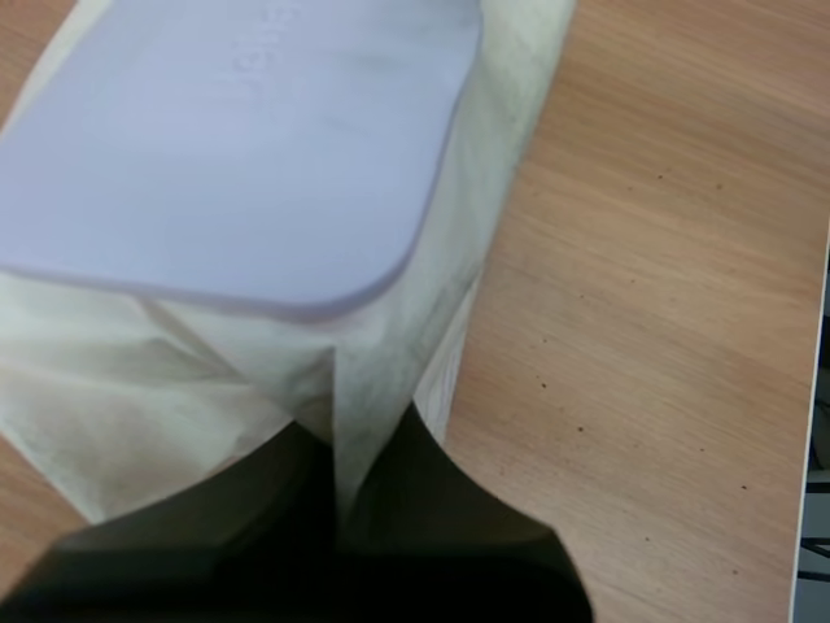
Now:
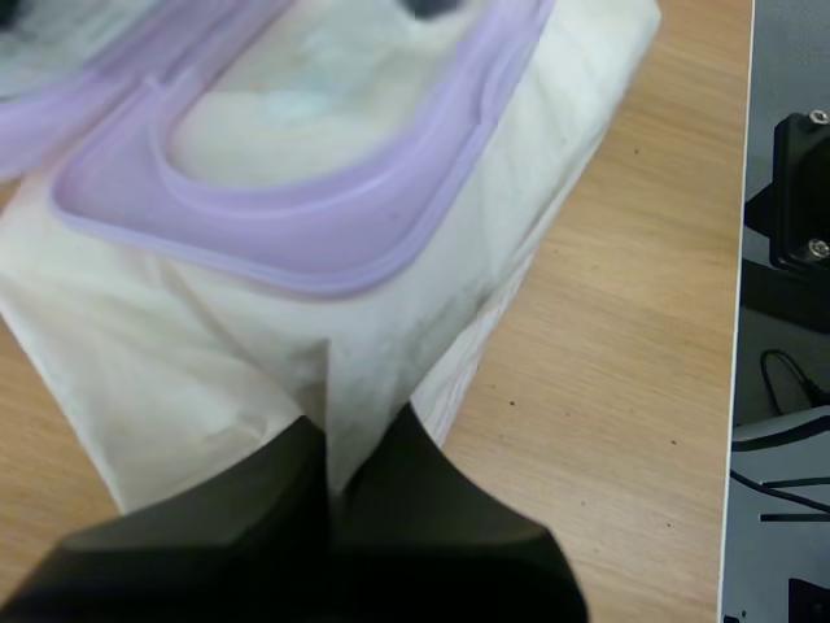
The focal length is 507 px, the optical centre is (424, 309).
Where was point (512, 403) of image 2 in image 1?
[581, 428]
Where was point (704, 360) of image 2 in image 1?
[780, 405]
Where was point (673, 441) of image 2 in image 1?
[744, 487]
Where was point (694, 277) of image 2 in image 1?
[773, 318]
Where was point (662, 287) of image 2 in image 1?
[739, 326]
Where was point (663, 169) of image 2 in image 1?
[746, 205]
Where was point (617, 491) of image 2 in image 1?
[683, 530]
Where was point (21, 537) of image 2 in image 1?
[104, 507]
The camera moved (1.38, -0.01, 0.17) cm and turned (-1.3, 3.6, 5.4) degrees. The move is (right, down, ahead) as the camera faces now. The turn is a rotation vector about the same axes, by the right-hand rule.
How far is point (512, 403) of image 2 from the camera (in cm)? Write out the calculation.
Same point in image 1: (581, 428)
Lens distortion: small
Corrected for the turn = (581, 428) rotated by (1.3, -3.6, -5.4) degrees = (556, 400)
Parallax in x = 556 - 512 = 44 px
Pixels from centre = 556 - 424 = 132 px
Depth = (focal length * move right - pixels from centre * move ahead) / parallax = (507 * 1.38 - 132 * 0.17) / 44 = (699.66 - 22.44) / 44 = 677.22 / 44 = 15.4 cm
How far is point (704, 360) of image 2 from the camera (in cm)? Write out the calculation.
Same point in image 1: (780, 405)
Lens distortion: small
Corrected for the turn = (780, 405) rotated by (1.3, -3.6, -5.4) degrees = (740, 359)
Parallax in x = 740 - 704 = 36 px
Pixels from centre = 740 - 424 = 316 px
Depth = (focal length * move right - pixels from centre * move ahead) / parallax = (507 * 1.38 - 316 * 0.17) / 36 = (699.66 - 53.72) / 36 = 645.94 / 36 = 17.9 cm
